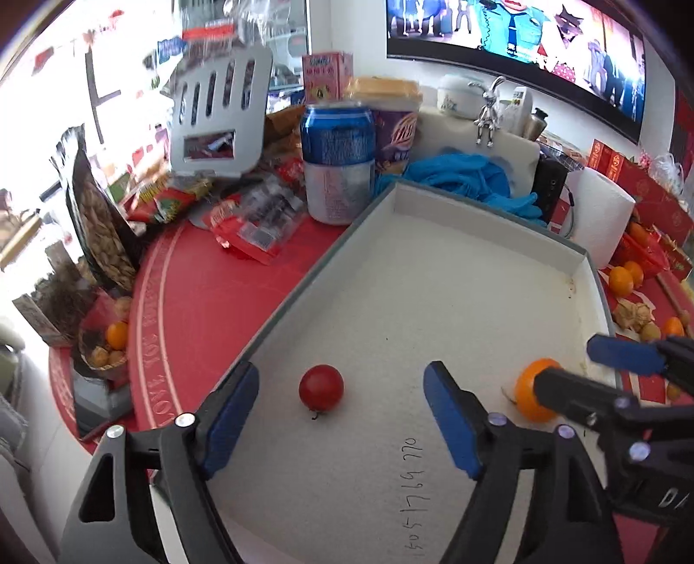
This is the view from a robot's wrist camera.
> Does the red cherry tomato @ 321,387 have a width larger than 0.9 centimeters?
Yes
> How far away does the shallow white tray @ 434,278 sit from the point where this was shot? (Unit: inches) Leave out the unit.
7.4
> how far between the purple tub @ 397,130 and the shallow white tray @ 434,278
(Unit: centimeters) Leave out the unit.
14.2
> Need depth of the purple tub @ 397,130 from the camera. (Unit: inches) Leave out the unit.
8.2
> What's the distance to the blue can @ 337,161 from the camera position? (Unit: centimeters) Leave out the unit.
19.0
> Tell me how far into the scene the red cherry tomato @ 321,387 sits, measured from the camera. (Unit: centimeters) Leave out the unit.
11.7
